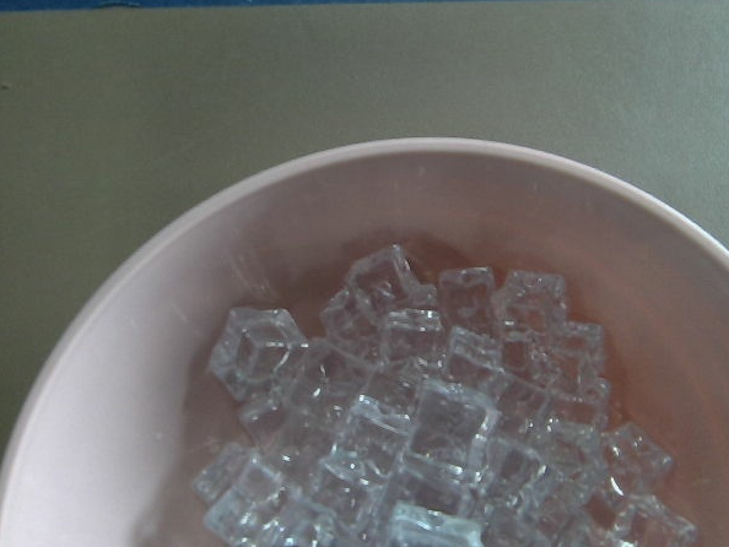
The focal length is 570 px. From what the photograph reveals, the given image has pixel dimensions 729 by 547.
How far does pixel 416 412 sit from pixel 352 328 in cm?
3.5

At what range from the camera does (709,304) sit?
0.143m

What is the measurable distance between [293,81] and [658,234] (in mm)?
157

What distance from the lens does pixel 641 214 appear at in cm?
13.5

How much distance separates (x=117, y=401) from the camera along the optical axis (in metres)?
0.157

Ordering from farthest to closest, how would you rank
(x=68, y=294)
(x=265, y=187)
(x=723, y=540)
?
(x=68, y=294) > (x=723, y=540) > (x=265, y=187)

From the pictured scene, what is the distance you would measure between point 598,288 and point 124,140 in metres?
0.191

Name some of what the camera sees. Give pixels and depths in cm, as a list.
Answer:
- ice [430,428]: 17.8 cm
- pink bowl [124,342]: 14.7 cm

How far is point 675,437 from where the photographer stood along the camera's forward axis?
0.179 m

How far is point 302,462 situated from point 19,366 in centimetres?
13.1

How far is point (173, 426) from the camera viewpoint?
0.188 meters

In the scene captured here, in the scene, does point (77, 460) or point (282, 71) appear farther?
point (282, 71)

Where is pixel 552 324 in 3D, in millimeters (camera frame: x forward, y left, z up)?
(189, -63, -17)

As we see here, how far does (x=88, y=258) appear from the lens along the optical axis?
0.232m

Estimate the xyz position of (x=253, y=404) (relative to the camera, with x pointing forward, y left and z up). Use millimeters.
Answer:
(190, 37, -43)

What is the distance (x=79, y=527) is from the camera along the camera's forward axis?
15.4cm

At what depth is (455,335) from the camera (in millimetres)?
189

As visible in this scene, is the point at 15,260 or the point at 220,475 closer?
the point at 220,475
